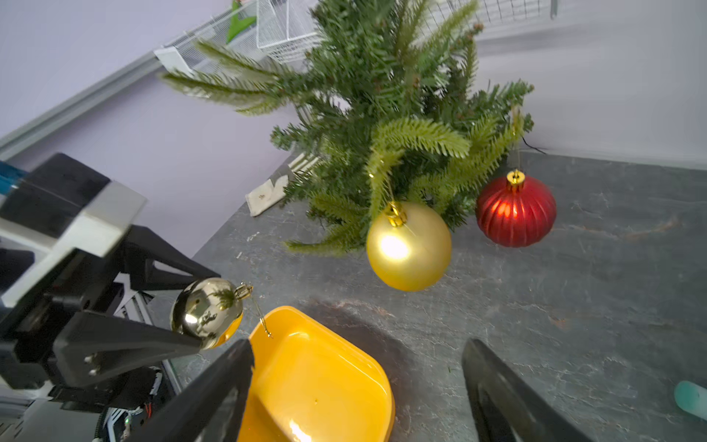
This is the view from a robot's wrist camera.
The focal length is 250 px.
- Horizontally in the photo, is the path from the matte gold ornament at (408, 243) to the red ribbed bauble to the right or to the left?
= right
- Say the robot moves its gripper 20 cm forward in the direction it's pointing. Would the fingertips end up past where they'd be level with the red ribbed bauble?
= yes
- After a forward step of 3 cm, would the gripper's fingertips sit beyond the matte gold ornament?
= no
